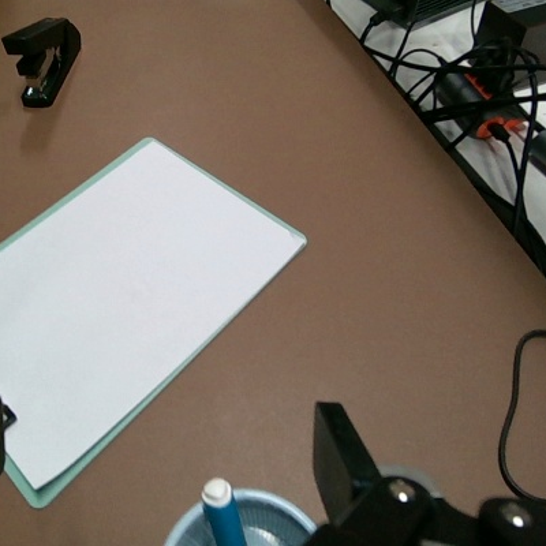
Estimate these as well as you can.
What translation, sideways and vertical only, points the jaws at the blue marker at (217,498) in mm?
21 right, then 85 down
Suppose you drive the end effector forward by 40mm. Would you still come up short of the blue marker at (217,498)?
yes
